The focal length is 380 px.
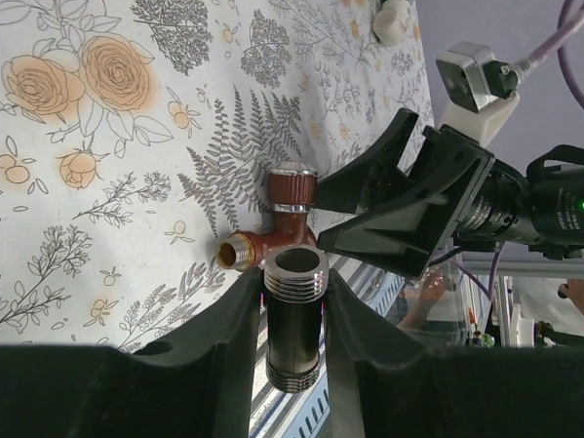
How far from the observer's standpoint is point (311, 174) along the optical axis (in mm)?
279

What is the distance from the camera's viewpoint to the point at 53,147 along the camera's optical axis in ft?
0.58

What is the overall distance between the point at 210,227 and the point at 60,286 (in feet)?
0.31

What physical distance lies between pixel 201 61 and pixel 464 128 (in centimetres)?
19.2

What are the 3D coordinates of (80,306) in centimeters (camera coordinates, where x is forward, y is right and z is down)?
(18.3, -10.2, 4.2)

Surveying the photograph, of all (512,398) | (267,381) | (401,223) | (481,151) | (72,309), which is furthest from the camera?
(267,381)

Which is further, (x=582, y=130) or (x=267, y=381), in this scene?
(x=582, y=130)

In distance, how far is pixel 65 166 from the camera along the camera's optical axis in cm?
18.1

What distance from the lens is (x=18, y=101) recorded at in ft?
0.55

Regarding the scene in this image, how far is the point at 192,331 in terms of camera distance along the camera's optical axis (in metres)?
0.09

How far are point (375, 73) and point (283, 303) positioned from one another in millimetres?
437

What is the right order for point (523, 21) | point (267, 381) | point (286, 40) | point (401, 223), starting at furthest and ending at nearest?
point (523, 21) → point (286, 40) → point (267, 381) → point (401, 223)

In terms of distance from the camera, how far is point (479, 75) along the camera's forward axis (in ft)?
0.82

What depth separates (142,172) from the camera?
0.700ft

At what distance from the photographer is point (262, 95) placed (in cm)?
30.0

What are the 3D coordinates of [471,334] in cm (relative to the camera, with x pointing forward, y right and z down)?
(88.5, 42.8, 27.5)

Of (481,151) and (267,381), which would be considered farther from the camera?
(267,381)

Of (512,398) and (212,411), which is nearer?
(512,398)

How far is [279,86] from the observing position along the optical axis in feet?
1.04

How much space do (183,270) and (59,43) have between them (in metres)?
0.13

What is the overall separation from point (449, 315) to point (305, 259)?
0.70 meters

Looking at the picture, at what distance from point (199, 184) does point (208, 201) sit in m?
0.01

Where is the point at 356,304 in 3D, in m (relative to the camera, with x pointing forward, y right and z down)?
(0.102, 0.017, 0.023)
